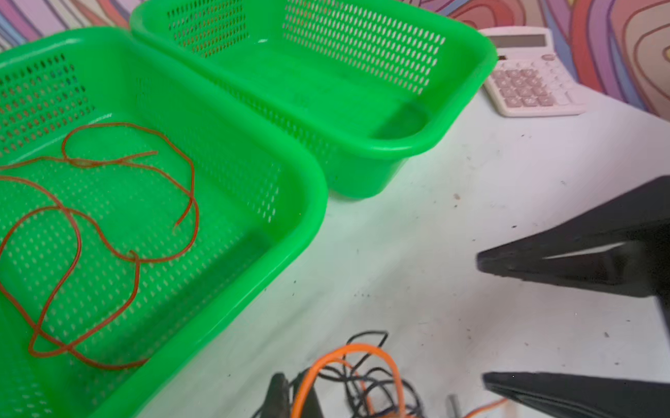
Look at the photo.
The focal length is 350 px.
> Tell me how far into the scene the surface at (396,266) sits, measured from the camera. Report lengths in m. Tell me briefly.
Seen from the camera, the surface at (396,266) lies at a depth of 0.334 m.
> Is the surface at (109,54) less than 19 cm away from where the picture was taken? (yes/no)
No
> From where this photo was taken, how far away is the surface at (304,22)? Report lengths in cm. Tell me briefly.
Along the camera's viewing axis, the surface at (304,22) is 51.1 cm out.
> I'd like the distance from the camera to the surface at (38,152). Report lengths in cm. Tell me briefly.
The surface at (38,152) sits 35.2 cm from the camera.
